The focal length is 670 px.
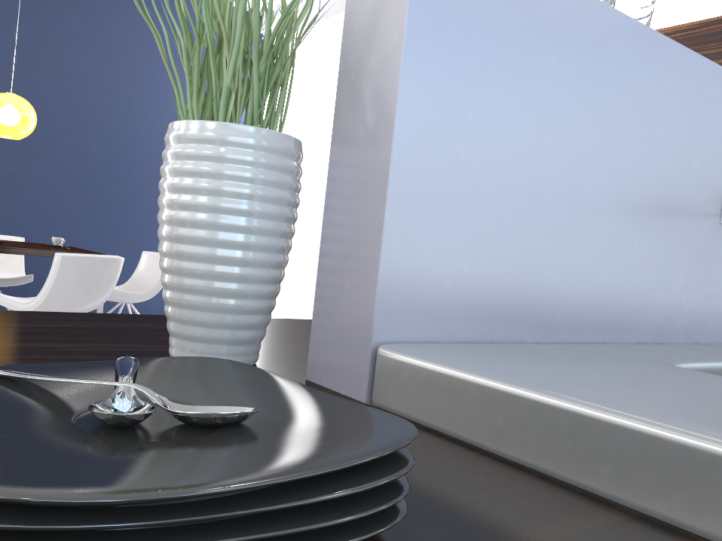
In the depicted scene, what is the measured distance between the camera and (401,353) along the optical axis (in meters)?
0.57

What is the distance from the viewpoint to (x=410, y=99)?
1.97 feet

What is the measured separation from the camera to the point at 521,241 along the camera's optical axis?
708 mm

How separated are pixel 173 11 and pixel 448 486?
7308 mm

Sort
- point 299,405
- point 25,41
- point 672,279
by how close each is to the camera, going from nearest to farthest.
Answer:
point 299,405 → point 672,279 → point 25,41

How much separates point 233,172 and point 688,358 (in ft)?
1.76

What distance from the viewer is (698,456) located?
1.20ft

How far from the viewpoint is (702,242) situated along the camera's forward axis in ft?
3.09

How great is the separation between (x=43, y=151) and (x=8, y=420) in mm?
6678

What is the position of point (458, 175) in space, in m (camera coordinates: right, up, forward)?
(0.09, 0.09, 0.64)

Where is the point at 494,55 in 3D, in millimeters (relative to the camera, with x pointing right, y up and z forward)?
(132, 213, 660)

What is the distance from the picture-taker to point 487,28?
0.65 meters

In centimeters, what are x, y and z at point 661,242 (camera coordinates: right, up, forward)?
(39, 4, 88)

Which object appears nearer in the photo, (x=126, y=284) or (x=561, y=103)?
(x=561, y=103)

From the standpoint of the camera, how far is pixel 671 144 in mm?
871

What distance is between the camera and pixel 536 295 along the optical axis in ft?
2.40

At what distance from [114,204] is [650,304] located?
21.3 ft

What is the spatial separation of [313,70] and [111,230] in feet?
8.81

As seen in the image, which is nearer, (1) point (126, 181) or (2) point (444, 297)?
(2) point (444, 297)

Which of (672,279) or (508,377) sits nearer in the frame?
(508,377)

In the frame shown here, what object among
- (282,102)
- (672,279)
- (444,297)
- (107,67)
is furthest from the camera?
(107,67)

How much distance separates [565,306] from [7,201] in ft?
21.0

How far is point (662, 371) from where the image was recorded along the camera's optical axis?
0.60 meters
